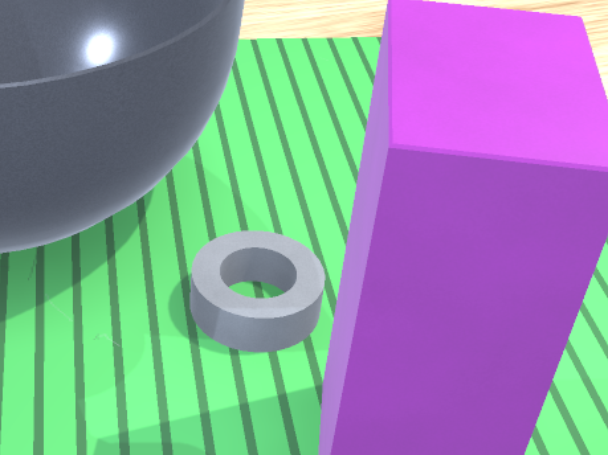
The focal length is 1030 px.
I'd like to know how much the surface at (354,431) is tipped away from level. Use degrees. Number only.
90
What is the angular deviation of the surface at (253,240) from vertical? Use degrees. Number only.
90
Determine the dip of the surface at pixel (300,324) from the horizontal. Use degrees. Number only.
90
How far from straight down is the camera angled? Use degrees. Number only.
52
